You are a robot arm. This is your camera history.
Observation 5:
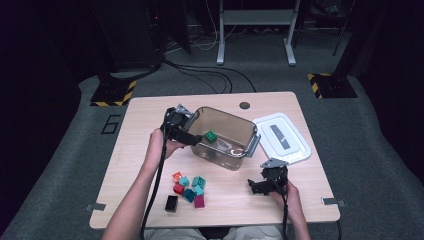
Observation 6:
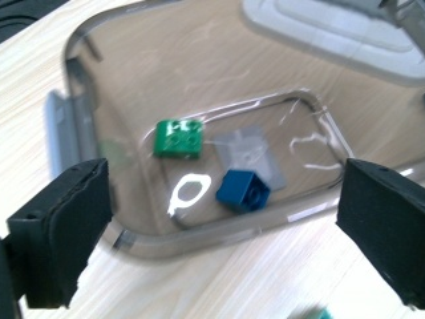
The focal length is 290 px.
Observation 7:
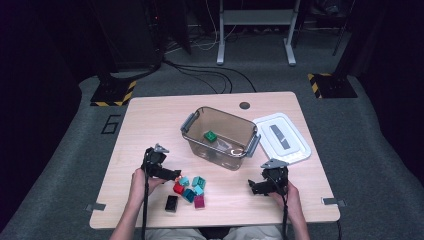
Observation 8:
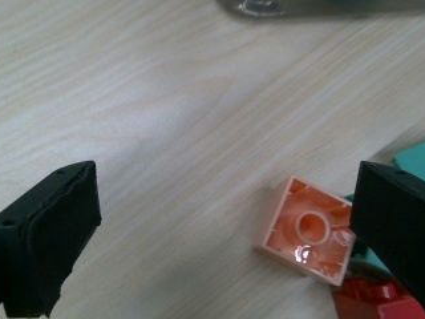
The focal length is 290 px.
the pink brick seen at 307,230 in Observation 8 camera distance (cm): 11.4
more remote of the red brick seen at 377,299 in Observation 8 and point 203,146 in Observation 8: point 203,146 in Observation 8
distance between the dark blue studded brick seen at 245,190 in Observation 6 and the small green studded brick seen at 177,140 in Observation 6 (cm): 8.0
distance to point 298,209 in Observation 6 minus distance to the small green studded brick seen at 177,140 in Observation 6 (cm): -13.3
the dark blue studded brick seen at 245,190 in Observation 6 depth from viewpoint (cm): 24.0
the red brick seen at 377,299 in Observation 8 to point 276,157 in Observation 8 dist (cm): 7.0
